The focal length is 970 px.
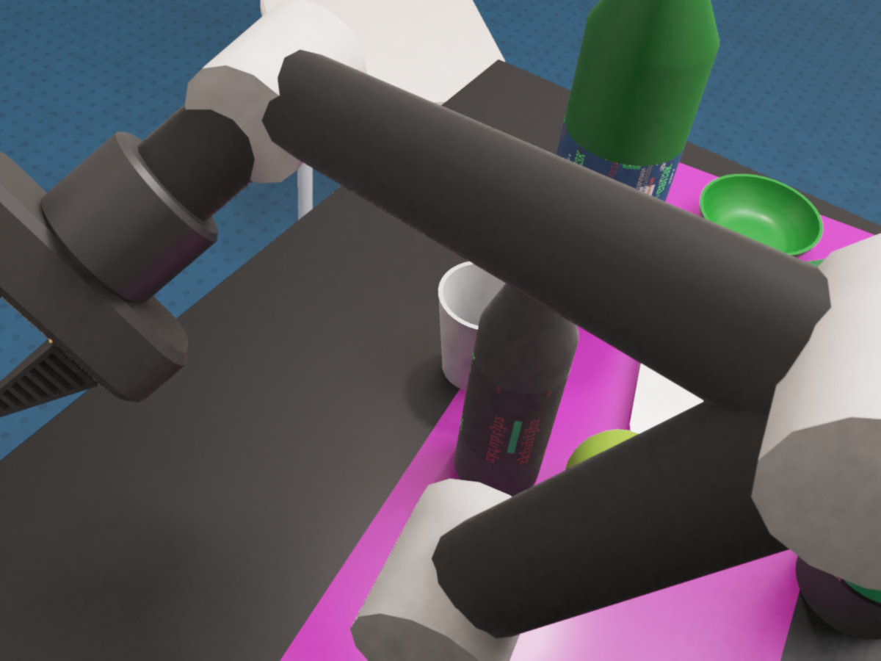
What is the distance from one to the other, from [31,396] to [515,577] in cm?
29.2

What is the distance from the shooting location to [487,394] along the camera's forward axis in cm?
58.2

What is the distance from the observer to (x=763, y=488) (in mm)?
237

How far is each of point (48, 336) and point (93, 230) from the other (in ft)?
0.20

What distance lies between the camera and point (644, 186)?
67.8 cm

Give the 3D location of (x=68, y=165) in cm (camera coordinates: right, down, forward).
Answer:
(-86.6, -38.4, 224.9)

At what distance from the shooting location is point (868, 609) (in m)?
0.59

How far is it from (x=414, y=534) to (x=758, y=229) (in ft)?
1.91

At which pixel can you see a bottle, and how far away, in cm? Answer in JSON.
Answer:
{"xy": [513, 391], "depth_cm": 56.9}

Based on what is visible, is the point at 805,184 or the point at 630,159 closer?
the point at 630,159

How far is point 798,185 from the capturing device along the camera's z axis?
8.101ft

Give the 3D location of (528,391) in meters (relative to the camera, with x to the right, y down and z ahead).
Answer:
(0.052, 0.036, 0.568)

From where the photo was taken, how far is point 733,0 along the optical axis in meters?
3.11

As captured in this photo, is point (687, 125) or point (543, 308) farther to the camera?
point (687, 125)

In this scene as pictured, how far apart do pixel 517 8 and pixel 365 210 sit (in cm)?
229.2

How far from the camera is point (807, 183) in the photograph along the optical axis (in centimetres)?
247.7

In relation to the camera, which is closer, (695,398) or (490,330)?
(490,330)

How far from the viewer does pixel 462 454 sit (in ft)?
2.11
